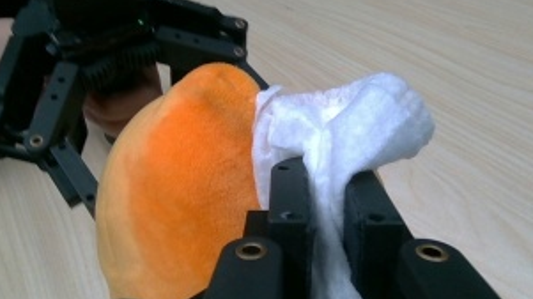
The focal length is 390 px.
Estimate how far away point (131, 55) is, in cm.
20.0
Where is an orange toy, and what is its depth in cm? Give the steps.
Location: (176, 195)
Endpoints: (100, 188), (254, 188)
Span in pixels = 254 − 100 = 154 px
Physical span ≈ 4.5 cm
Distance from the camera = focal length × physical span ÷ span in pixels = 390 × 4.5 ÷ 154 = 11.4 cm
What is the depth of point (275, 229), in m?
0.074
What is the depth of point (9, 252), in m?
0.252
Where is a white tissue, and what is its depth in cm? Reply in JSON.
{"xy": [356, 126], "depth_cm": 9.9}
